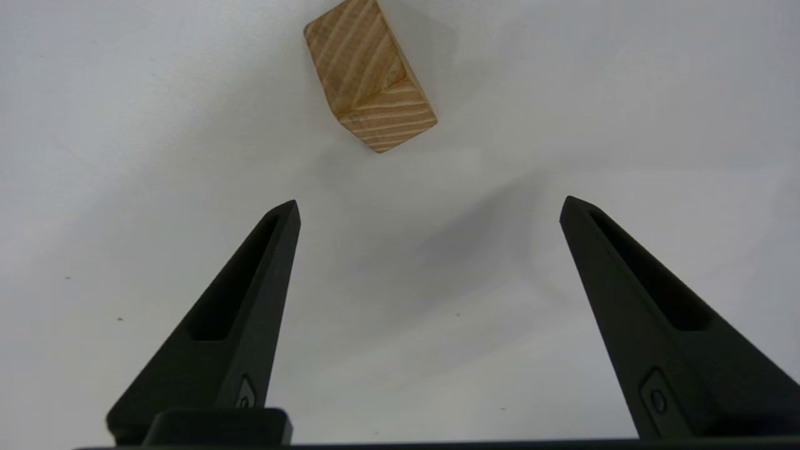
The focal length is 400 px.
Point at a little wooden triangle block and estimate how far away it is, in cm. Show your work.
Pixel: (368, 75)
Edges: (325, 96), (404, 55)
Span in the image = √((404 − 325)² + (96 − 55)²) = 89 px
Real span ≈ 2.6 cm
Depth = focal length × real span / span in the image = 400 × 2.6 / 89 = 11.7 cm
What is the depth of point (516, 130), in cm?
14.5
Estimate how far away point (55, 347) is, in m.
0.204
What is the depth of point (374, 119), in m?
0.124
